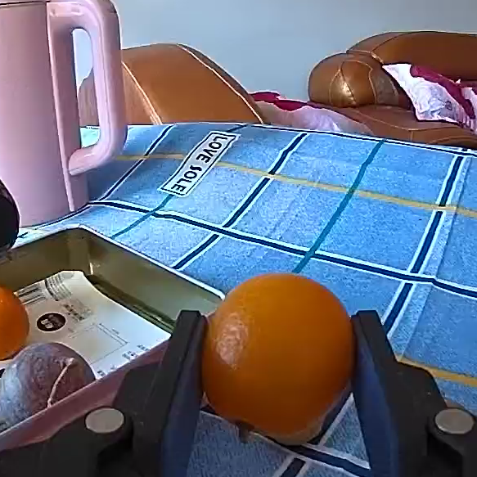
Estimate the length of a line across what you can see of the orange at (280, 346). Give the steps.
Physical size ≈ 3.7 cm
Endpoints: (246, 429), (309, 279)
Size in pixels = √((309 - 246)² + (429 - 279)²) = 163 px
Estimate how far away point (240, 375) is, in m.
0.101
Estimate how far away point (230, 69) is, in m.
2.473
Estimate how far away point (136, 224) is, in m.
0.419
